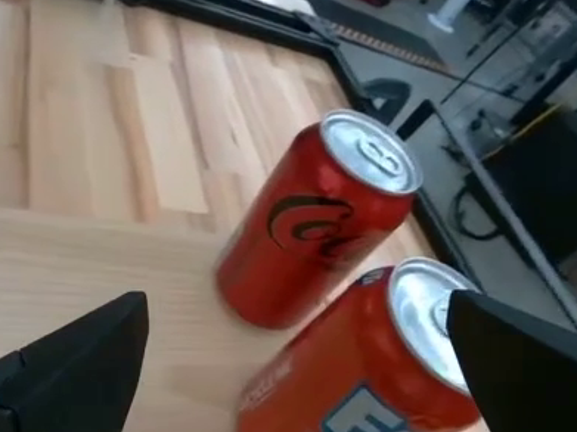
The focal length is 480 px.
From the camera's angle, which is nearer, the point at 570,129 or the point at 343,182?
the point at 343,182

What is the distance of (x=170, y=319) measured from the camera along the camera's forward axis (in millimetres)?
266

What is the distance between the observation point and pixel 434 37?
14.128 ft

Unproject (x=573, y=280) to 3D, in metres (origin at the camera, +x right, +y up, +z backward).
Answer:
(1.440, -0.331, -2.491)

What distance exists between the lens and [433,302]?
180 millimetres

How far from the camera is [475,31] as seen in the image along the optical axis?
4.863m

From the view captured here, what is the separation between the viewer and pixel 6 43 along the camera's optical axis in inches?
15.99

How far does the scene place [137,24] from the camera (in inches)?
20.94

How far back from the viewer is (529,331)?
8.3 centimetres

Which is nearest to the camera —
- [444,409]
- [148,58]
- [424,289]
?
[444,409]

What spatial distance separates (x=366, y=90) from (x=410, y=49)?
3.415 m

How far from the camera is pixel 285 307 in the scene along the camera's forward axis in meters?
0.270

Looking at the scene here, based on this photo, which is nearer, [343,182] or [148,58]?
[343,182]

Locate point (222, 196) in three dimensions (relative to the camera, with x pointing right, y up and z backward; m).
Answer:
(-0.059, 0.017, -0.416)

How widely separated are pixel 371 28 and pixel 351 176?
3.753m

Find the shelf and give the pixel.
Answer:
(182, 326)

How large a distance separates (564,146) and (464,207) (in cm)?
51.3

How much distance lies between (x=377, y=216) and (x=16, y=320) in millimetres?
181
